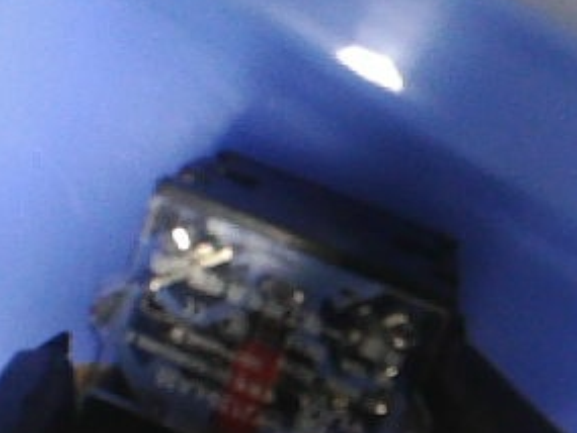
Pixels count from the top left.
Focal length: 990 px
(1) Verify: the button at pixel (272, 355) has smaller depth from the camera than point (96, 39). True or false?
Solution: true
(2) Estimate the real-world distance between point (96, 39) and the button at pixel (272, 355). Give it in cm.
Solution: approximately 5.0 cm
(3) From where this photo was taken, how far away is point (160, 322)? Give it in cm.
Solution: approximately 10.7 cm
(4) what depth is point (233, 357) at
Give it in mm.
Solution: approximately 106 mm
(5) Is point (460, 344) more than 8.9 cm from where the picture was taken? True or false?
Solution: true
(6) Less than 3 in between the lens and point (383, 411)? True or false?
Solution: false
